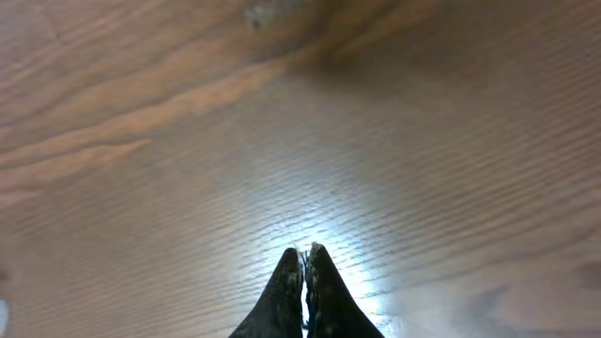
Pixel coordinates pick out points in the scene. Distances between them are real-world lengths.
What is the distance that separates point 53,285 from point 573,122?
0.389 metres

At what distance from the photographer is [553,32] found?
0.173m

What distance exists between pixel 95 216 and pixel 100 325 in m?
0.094

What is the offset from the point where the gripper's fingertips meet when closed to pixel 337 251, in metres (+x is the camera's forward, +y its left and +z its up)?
(0.116, -0.028, -0.023)

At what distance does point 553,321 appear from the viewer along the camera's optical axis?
201mm

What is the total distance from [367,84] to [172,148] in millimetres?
139

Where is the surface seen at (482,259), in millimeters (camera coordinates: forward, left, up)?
(200, -122, -61)

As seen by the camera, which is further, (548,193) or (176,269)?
(176,269)

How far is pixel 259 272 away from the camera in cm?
22.1

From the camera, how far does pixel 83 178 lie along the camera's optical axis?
226 mm

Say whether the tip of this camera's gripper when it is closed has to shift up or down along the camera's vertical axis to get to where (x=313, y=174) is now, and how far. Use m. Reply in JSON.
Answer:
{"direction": "up", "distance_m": 0.030}

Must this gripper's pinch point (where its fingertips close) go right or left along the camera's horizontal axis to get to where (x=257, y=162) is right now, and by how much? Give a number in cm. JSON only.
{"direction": "left", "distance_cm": 2.7}

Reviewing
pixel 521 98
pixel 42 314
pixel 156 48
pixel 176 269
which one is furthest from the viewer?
pixel 42 314

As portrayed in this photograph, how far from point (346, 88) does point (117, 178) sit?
176 millimetres

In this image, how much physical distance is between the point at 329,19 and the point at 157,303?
0.241 metres

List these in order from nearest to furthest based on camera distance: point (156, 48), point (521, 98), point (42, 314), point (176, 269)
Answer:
1. point (521, 98)
2. point (156, 48)
3. point (176, 269)
4. point (42, 314)

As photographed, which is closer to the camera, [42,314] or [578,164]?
[578,164]

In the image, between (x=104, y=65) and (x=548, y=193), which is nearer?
(x=548, y=193)

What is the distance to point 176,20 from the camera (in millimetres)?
199

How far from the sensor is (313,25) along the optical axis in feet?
0.619

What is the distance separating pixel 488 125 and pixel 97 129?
0.264 meters

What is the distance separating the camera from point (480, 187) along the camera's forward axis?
0.192 metres

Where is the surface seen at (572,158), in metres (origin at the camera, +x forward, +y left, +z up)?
(0.183, -0.166, 0.006)

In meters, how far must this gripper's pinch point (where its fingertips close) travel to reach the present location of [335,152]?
0.117

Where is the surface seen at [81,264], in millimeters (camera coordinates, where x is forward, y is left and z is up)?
(239, 172, -77)

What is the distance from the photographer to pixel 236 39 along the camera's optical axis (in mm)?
196

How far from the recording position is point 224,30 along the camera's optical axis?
0.196m
